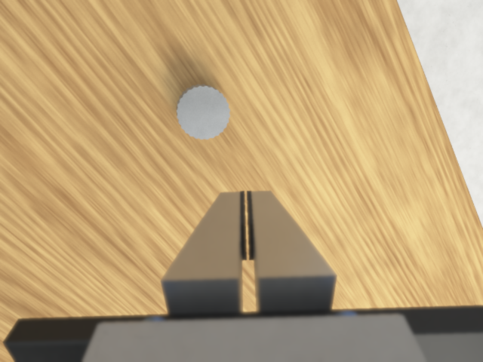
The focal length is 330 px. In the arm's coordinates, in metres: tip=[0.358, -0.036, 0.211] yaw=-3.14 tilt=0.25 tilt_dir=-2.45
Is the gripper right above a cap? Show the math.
Cap: pixel (202, 111)
Going straight down, the gripper lands at: (205, 126)
Gap right in the image: about -0.002 m
Gap up in the image: about 0.011 m
Image right, in the arm's axes = (cos(yaw), sin(yaw)) = (cos(-3.14), sin(-3.14)) = (-1.000, -0.002)
Image up, in the arm's axes = (-sin(yaw), cos(yaw)) = (0.002, -1.000)
Move = gap right * image right + gap up * image up = -0.002 * (-1.000, -0.002) + 0.011 * (0.002, -1.000) = (0.002, -0.011) m
New position = tip + move = (0.358, -0.036) + (0.002, -0.011) = (0.360, -0.047) m
Length of the move = sqrt(0.002^2 + (-0.011)^2) = 0.011 m
Lined up (within 0.02 m)? 0.011 < 0.02, so yes
